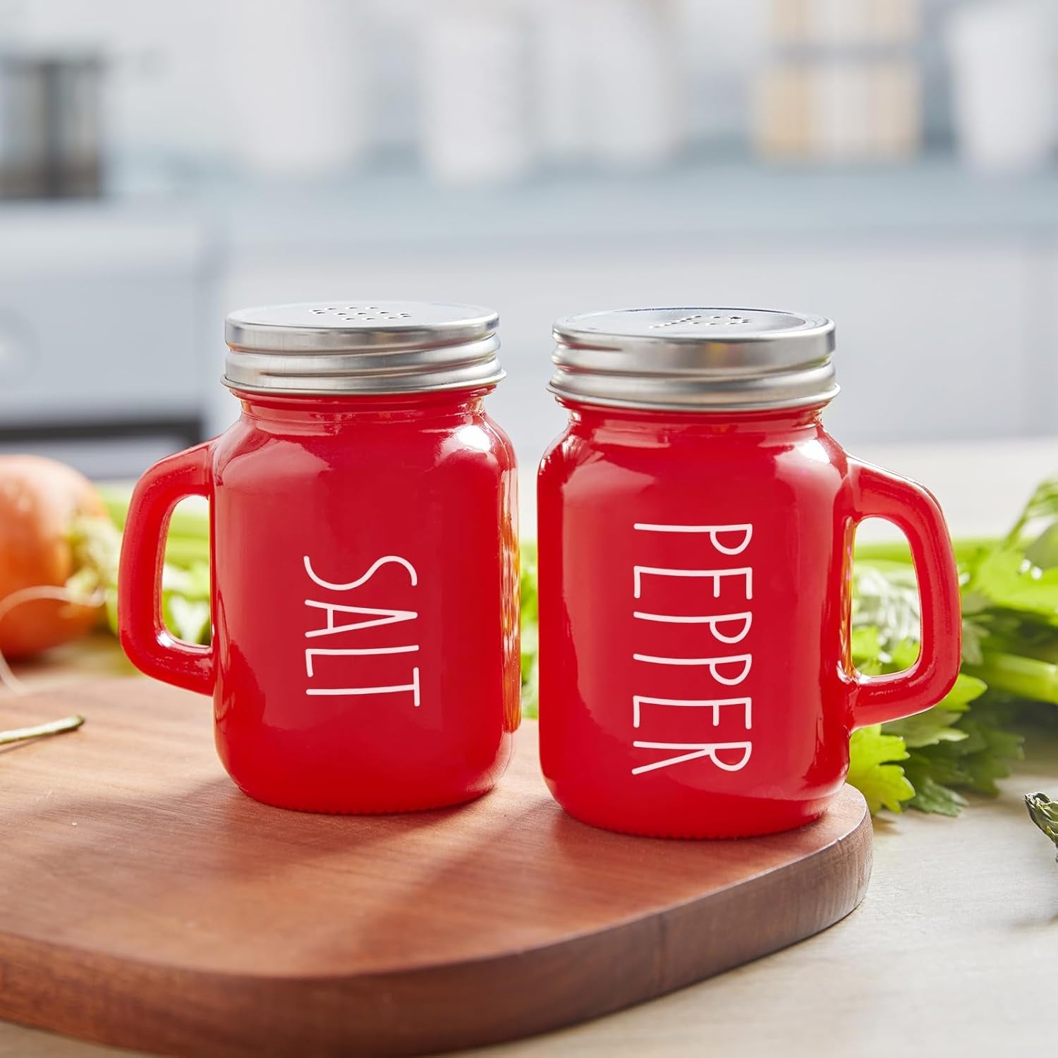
the glass mason jar shaker at 711,575 width - 7.1 cm
depth to the jar handle at 930,590 - 43.3 cm
the stainless steel lid at 695,357 span - 4.7 cm
straight-line distance the stainless steel lid at 695,357 to the jar handle at 930,590 - 6.4 cm
